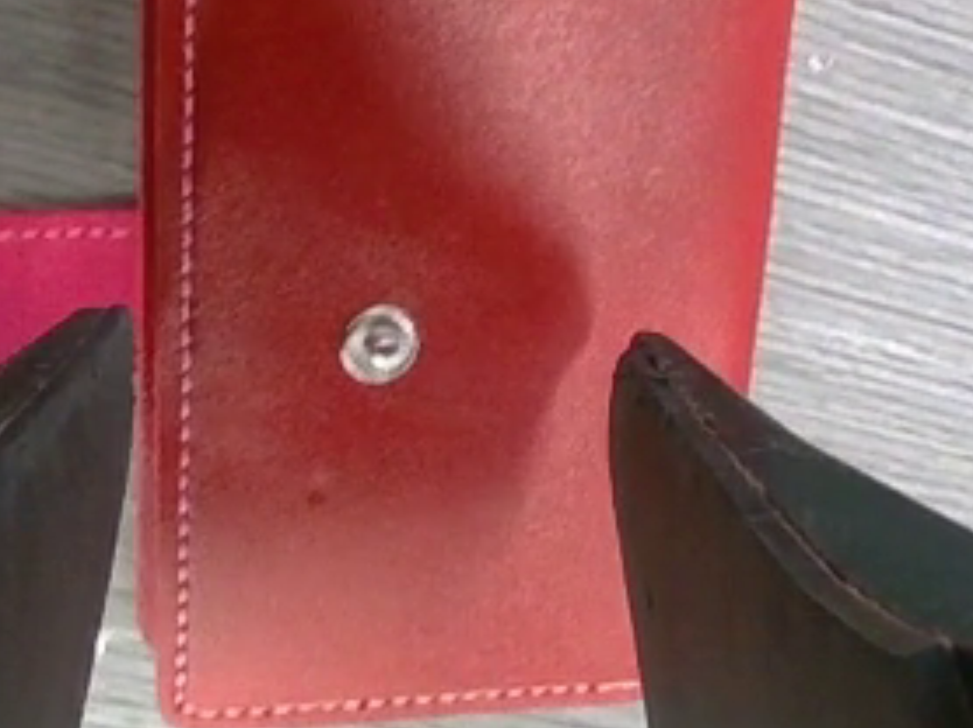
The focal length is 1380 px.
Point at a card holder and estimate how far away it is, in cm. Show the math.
Position in the image: (467, 106)
Endpoints: (144, 291), (752, 317)
Size in the image = √((752 − 144)² + (317 − 291)²) = 609 px
Physical size ≈ 7.3 cm
Depth = focal length × physical size / size in the image = 1380 × 7.3 / 609 = 16.5 cm
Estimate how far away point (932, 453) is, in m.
0.199
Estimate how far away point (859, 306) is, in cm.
18.9
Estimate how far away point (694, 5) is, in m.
0.154
